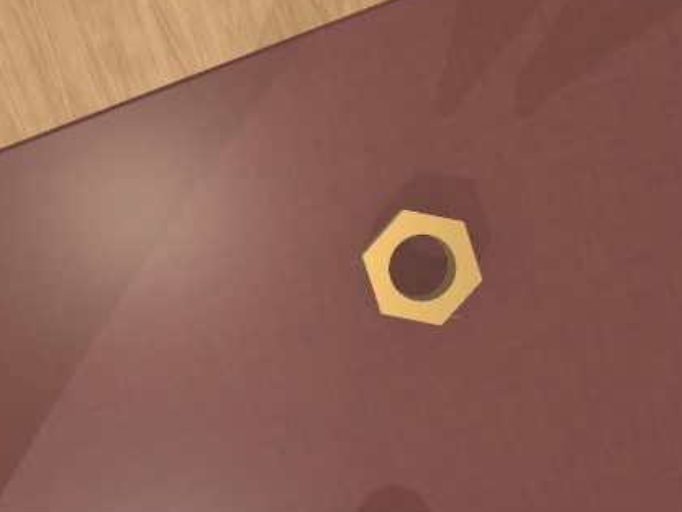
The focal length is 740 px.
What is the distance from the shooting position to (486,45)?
0.24 meters

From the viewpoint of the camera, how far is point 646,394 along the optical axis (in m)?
0.24

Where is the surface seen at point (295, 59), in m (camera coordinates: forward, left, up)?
(0.238, 0.014, 0.062)

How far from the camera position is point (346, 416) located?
0.24 m

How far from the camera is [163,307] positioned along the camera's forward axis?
241 mm

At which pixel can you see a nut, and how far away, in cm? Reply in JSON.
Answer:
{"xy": [453, 281], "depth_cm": 22.4}

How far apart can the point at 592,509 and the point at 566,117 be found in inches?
5.10

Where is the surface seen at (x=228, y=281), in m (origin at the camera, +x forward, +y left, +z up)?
(0.241, 0.037, -0.008)

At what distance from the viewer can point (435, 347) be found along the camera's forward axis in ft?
0.80

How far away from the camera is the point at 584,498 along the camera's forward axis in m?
0.24

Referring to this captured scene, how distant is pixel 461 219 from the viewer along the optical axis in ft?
0.79

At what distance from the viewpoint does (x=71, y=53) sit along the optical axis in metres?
1.11

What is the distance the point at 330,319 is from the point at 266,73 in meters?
0.08
